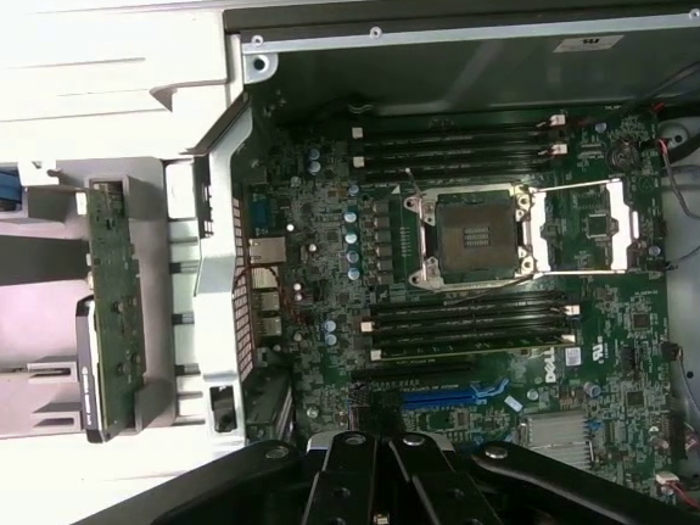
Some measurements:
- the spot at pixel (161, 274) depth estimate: 365 millimetres
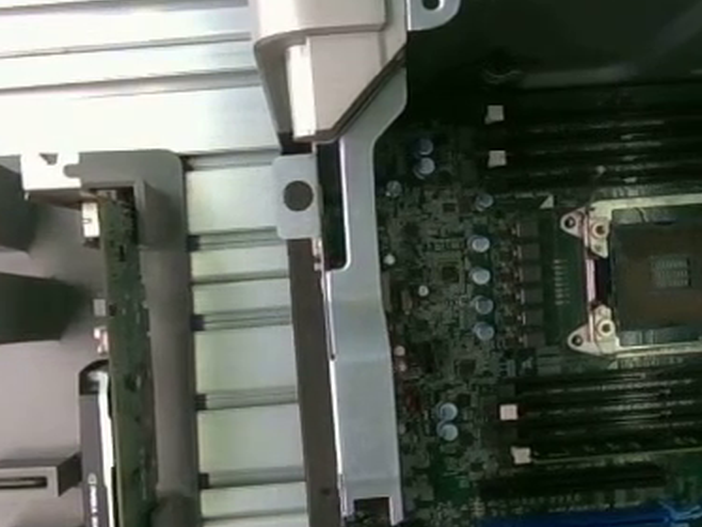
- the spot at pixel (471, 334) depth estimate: 352 millimetres
